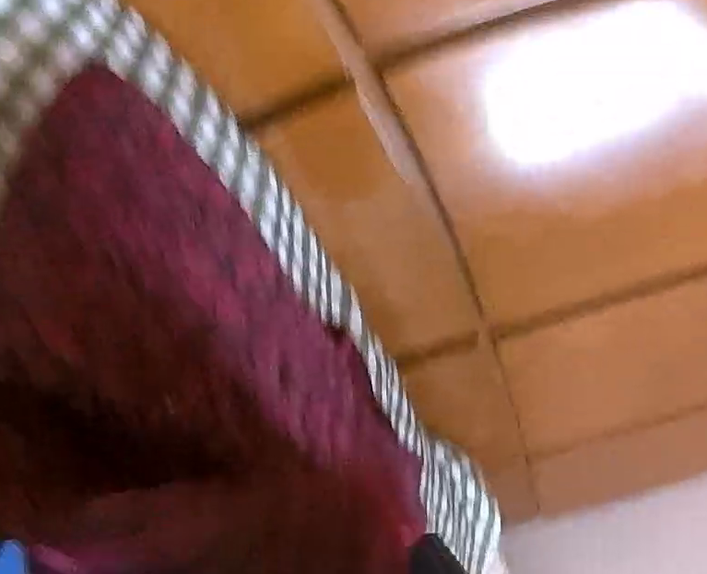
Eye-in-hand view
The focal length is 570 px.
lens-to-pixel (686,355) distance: 75.8cm.
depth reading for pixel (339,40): 42.2cm.
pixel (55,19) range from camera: 25.9cm.
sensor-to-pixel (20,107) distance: 21.7cm.
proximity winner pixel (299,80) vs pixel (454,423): Pixel (299,80).
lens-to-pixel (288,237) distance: 45.9cm.
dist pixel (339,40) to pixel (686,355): 67.4cm.
